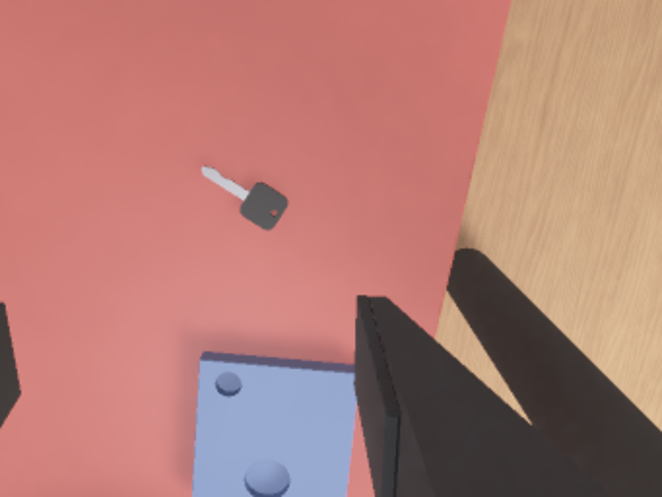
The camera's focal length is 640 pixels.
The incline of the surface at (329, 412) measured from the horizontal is 0 deg.
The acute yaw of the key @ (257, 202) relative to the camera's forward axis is 52 deg.
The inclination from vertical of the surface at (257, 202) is 89 deg.
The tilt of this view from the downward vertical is 14 deg.
